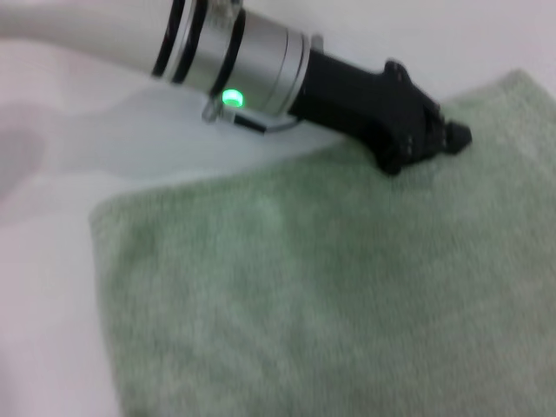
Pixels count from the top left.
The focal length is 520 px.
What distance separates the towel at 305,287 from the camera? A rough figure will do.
Depth: 338 mm.
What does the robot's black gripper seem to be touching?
A green towel or cloth
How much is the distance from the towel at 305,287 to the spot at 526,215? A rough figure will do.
That's roughly 165 mm.
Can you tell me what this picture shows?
A slightly blurry view of a silver and black robot arm with its gripper at the edge of a green towel-like cloth on a white surface.
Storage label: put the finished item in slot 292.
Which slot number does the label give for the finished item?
The label says slot 292.
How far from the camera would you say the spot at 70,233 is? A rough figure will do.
359 mm or so.
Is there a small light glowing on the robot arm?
Yes, a small light is glowing on the arm.
